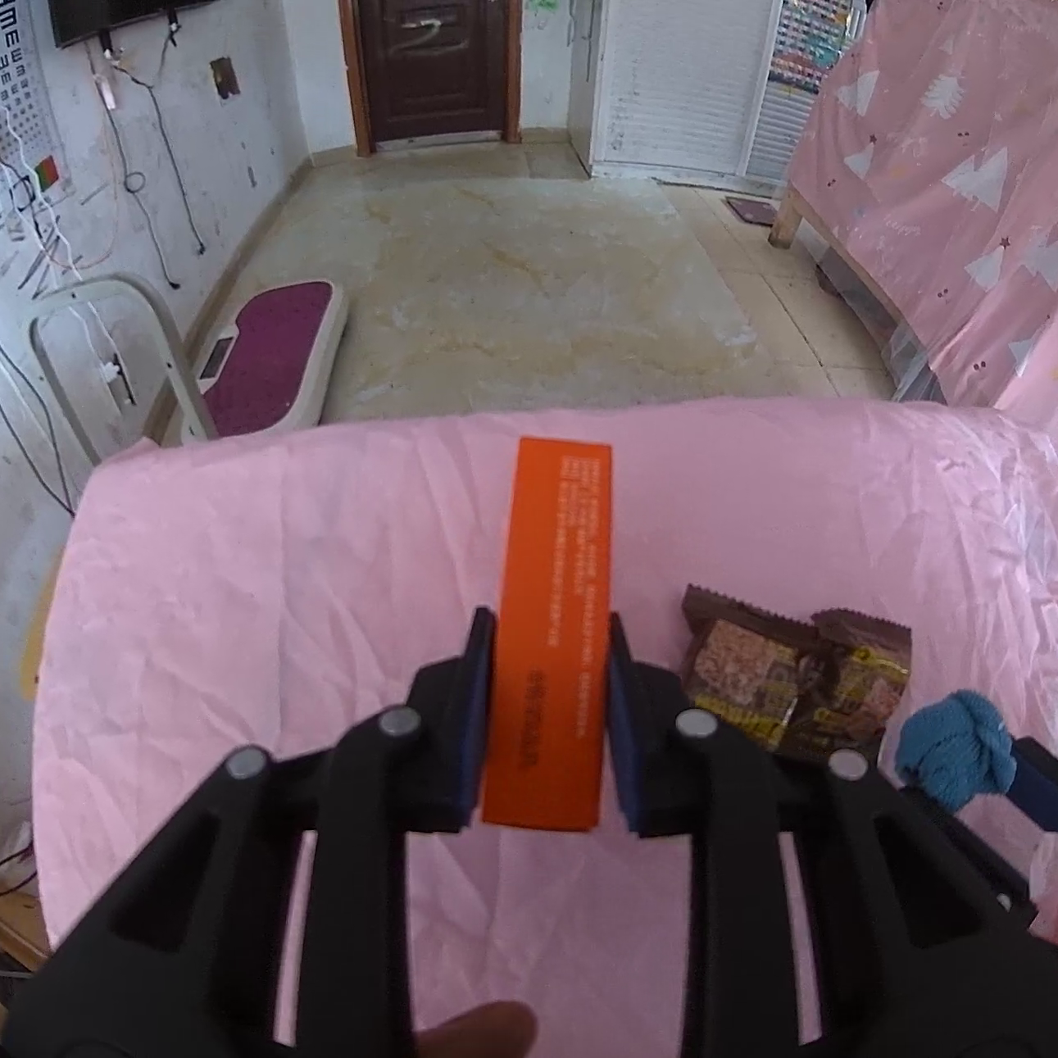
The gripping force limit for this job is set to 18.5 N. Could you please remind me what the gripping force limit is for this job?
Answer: The gripping force limit for this job is 18.5 N.
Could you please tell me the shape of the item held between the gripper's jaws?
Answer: It is a long, narrow rectangular box.
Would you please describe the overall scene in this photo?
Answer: A black two-jawed gripper is working over a surface covered in wrinkled pink material, with brown snack packets and a blue knitted-looking item to the right. Beyond it is a room with a pale tiled floor, a dark door at the back and marked white walls. A purple-topped machine stands on the floor to the left, and pink fabric with white tree shapes hangs on the right.
Quick check: width of the long orange box at column 556, row 598?
Answer: 0.9in
